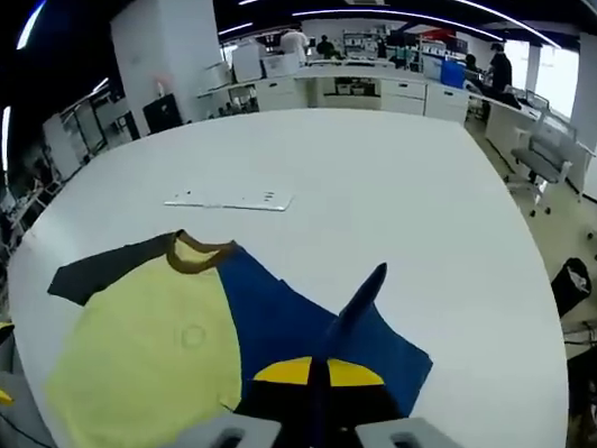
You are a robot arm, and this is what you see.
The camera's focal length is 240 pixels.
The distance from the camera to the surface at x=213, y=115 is two hundred forty-six centimetres.
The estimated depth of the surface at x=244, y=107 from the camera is two hundred forty-two centimetres.
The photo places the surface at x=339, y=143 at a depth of fifty-six centimetres.
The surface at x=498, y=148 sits two hundred two centimetres from the camera.
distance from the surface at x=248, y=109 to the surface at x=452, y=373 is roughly two hundred sixty-nine centimetres
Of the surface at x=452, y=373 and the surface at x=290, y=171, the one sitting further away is the surface at x=290, y=171.
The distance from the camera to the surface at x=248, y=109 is two hundred thirty-four centimetres.
